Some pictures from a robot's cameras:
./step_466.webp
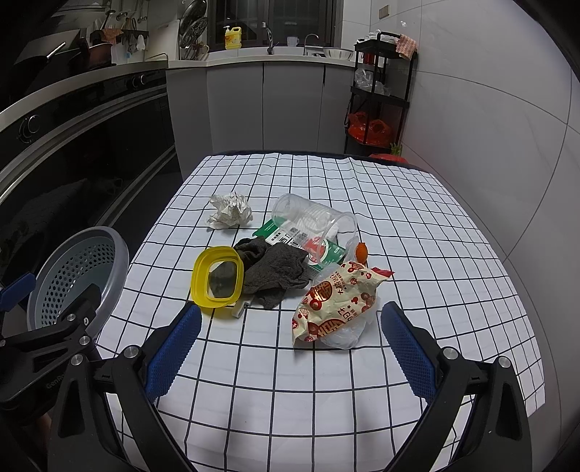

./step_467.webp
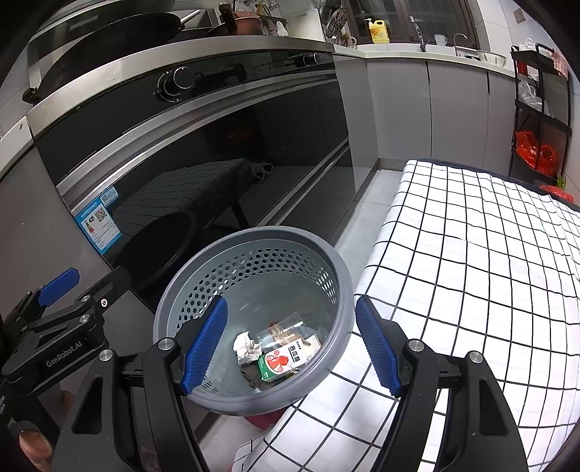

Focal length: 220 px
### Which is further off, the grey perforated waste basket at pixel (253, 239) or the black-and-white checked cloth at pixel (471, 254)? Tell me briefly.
It would be the grey perforated waste basket.

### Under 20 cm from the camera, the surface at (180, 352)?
yep

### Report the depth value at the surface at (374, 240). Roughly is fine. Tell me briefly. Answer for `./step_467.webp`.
Roughly 91 cm from the viewpoint.

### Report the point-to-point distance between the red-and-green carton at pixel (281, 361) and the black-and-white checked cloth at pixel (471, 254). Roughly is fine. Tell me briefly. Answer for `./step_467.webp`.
Around 36 cm.

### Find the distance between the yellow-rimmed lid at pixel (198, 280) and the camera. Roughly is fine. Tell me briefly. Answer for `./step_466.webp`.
Looks like 26 cm.

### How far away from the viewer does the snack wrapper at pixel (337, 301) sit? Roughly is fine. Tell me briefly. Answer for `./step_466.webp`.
19 cm.

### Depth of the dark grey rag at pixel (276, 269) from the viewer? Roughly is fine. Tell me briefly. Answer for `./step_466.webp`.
Around 26 cm.

